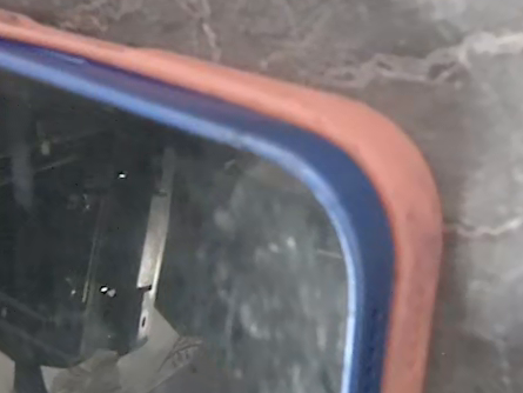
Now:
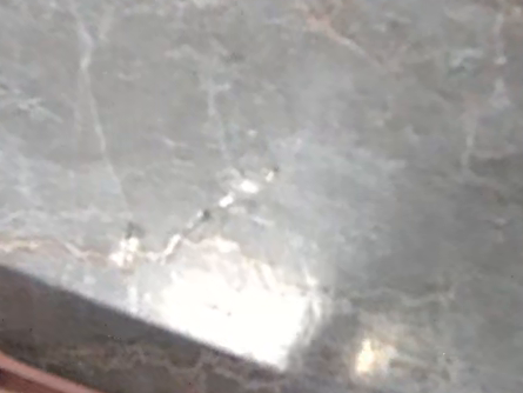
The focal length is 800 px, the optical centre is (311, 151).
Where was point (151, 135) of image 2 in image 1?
out of view
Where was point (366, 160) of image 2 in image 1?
out of view
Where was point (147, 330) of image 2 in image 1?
out of view
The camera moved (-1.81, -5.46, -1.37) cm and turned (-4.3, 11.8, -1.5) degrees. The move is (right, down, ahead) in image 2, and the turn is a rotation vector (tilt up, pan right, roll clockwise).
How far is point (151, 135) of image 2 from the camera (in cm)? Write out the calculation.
Same point in image 1: out of view, so can't triangulate
Estimated depth ~ 9.8 cm
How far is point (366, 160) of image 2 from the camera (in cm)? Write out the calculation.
Same point in image 1: out of view, so can't triangulate
Estimated depth ~ 9.0 cm
